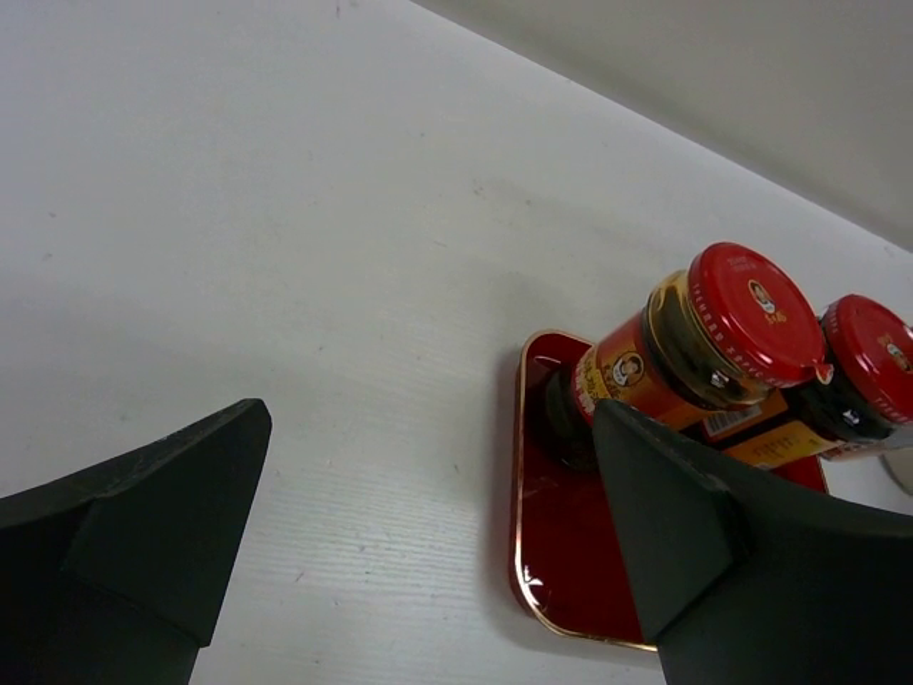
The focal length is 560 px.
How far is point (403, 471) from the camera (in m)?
0.27
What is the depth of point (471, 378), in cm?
31.8
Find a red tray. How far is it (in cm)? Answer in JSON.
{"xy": [568, 578], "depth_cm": 27.7}
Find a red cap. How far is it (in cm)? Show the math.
Location: (756, 314)
Edge pixels: (710, 247), (800, 383)
Size in the image = sqrt((800 - 710)^2 + (383 - 247)^2) = 163 px
True size: about 6.3 cm
Depth = focal length * true size / size in the image = 560 * 6.3 / 163 = 21.6 cm
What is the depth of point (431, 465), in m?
0.28
